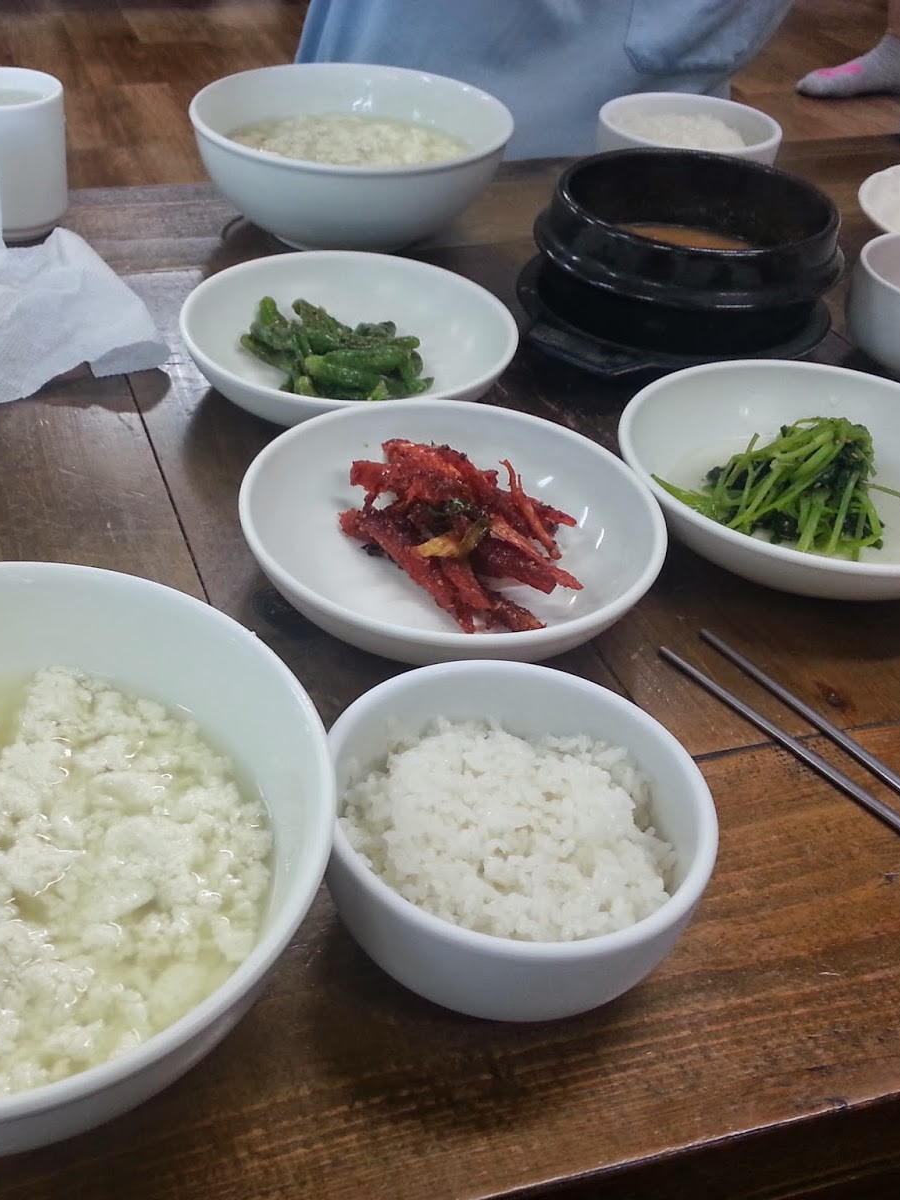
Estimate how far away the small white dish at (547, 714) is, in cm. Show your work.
Opposite edges: (332, 841), (720, 841)
Physical size ≈ 10.7 cm
Apparent size = 720 - 332 = 388 px
Focal length ≈ 1240 px
Distance from the camera = focal length * physical size / apparent size = 1240 * 10.7 / 388 = 34.2 cm
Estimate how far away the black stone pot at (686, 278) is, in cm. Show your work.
Opposite edges: (537, 251), (840, 251)
Physical size ≈ 15.1 cm
Apparent size = 840 - 537 = 303 px
Distance from the camera = focal length * physical size / apparent size = 1240 * 15.1 / 303 = 61.8 cm
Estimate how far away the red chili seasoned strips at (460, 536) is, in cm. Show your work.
Opposite edges: (349, 469), (543, 627)
Physical size ≈ 10.2 cm
Apparent size = sqrt((543 - 349)^2 + (627 - 469)^2) = 250 px
Distance from the camera = focal length * physical size / apparent size = 1240 * 10.2 / 250 = 50.6 cm
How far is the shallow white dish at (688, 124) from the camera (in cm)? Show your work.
Opposite edges: (597, 119), (782, 132)
Physical size ≈ 12.4 cm
Apparent size = sqrt((782 - 597)^2 + (132 - 119)^2) = 185 px
Distance from the camera = focal length * physical size / apparent size = 1240 * 12.4 / 185 = 83.1 cm
